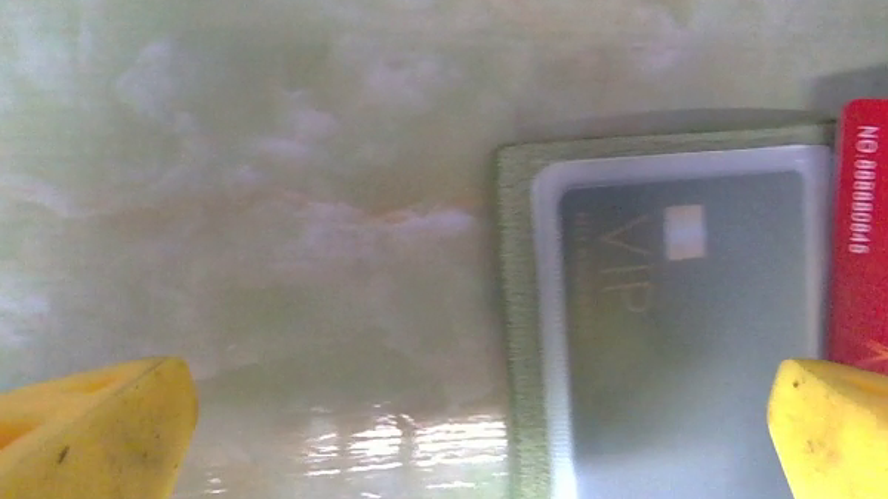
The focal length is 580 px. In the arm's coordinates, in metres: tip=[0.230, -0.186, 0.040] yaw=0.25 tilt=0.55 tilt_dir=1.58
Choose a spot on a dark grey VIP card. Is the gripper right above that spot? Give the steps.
Dark grey VIP card: at (685, 280)
Spot straight below the gripper: (462, 312)
Offset right in the picture ≈ 0.050 m
Offset up in the picture ≈ 0.006 m
Picture right, in the arm's axes = (cos(yaw), sin(yaw)) = (cos(0.25), sin(0.25)) = (0.969, 0.247)
Picture up, in the arm's axes = (-sin(yaw), cos(yaw)) = (-0.247, 0.969)
Move = offset right * picture right + offset up * picture up = 0.050 * (0.969, 0.247) + 0.006 * (-0.247, 0.969) = (0.047, 0.018) m
Target = tip + move = (0.230, -0.186) + (0.047, 0.018) = (0.277, -0.168) m
Length of the move = sqrt(0.047^2 + 0.018^2) = 0.050 m
Lined up (within 0.02 m)? 0.050 >= 0.02, so no
